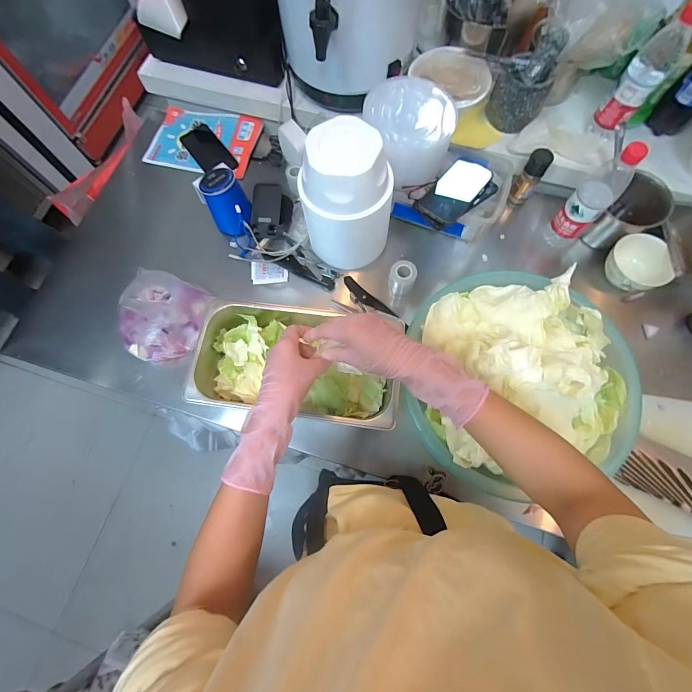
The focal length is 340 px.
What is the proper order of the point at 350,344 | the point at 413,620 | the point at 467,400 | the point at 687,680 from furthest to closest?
the point at 350,344 → the point at 467,400 → the point at 413,620 → the point at 687,680

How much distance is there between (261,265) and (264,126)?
0.425 metres

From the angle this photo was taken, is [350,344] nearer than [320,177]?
Yes

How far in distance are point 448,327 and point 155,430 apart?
1.302m

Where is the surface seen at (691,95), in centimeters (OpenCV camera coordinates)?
(67.7, -49.0, 67.0)

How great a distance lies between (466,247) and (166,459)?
134.9 centimetres

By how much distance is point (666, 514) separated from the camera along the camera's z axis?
56.3 cm

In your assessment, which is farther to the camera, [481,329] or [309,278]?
[309,278]

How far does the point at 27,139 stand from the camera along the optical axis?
151.1cm

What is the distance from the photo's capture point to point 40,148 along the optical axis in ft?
5.158

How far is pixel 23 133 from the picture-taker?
1497 millimetres

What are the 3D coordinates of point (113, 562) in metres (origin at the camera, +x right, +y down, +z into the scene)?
(-0.894, 0.832, 1.316)

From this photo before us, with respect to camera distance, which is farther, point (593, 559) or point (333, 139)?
point (333, 139)

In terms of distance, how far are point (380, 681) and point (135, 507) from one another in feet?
4.890

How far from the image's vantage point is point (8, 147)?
1.458 meters

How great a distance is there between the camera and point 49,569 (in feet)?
4.236

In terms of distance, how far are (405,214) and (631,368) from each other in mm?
476

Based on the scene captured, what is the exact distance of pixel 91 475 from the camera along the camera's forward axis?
134.8cm

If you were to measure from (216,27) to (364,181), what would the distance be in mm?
561

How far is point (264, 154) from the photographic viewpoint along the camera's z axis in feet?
2.858

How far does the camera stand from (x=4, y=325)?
1.544 m

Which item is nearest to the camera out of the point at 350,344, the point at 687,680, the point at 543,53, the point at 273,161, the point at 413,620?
the point at 687,680

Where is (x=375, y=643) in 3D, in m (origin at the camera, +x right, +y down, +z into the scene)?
(0.019, 0.190, 0.218)
